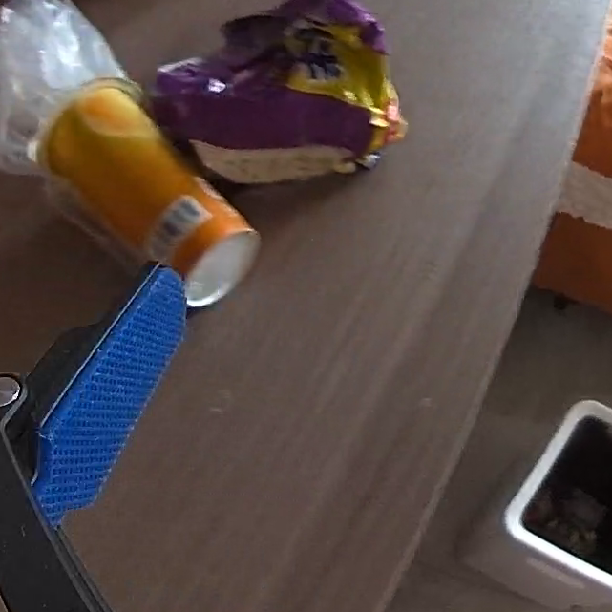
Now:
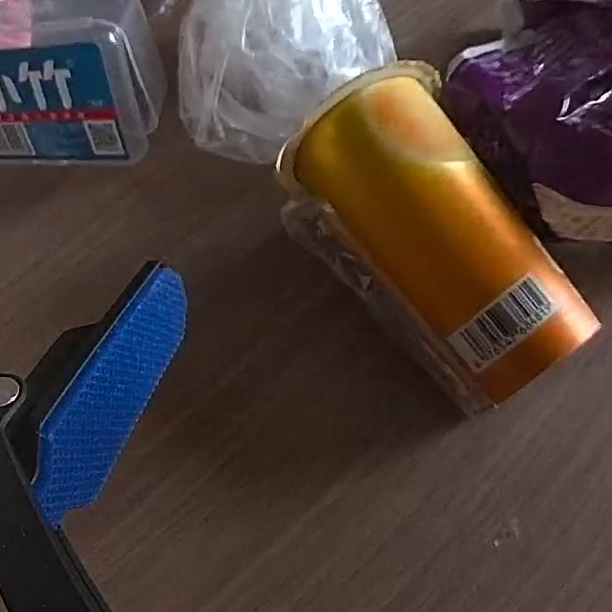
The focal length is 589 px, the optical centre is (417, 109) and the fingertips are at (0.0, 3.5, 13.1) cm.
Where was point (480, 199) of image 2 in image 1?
[157, 154]
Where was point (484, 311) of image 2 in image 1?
[159, 225]
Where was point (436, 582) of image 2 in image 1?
[176, 445]
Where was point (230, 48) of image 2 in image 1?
[11, 96]
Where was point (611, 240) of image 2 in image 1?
[275, 180]
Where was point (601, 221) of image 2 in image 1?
[254, 163]
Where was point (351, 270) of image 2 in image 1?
[93, 227]
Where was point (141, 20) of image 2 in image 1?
out of view
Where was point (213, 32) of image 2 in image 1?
out of view
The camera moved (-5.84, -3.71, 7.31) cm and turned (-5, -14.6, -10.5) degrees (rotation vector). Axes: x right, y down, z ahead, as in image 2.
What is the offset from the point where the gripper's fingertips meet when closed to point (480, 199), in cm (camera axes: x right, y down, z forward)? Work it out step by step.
Same point in image 1: (157, 154)
Lens distortion: too large to triangulate
Depth ≈ 14.8 cm
Right of the camera = (x − centre x) × depth / focal length = (480 − 417) × 14.8 / 589 = 1.6 cm
Down from the camera = (y − centre y) × depth / focal length = (199 − 109) × 14.8 / 589 = 2.3 cm
Offset = (right, down, depth) − fingertips = (1.6, 2.3, 14.8) − (0.0, 3.5, 13.1) = (1.6, -1.2, 1.7) cm
Would the fingertips close on that exact spot? no
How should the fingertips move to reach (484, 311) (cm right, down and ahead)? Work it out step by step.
Same point in image 1: (159, 225)
Lens distortion: large, but it has little effect on this depth
With the camera's turn undone = (159, 225) rotated by (5, 14.6, 10.5) degrees = (314, 134)
Shift in y = 134 − 311 = -177 px
Pixels from centre = 134 − 109 = 25 px
Depth = (focal length × move down − pixels from centre × move ahead) / shift = (589 × (-3.71) − 25 × 7.31) / (-177) = (-2185.19 − 182.75) / (-177) = -2367.94 / (-177) = 13.4 cm
Right of the camera ≈ 1.6 cm
Down from the camera ≈ 4.8 cm
Offset = (right, down, depth) − fingertips = (1.6, 4.8, 13.4) − (0.0, 3.5, 13.1) = (1.6, 1.3, 0.3) cm
Would the fingertips close on that exact spot? maybe
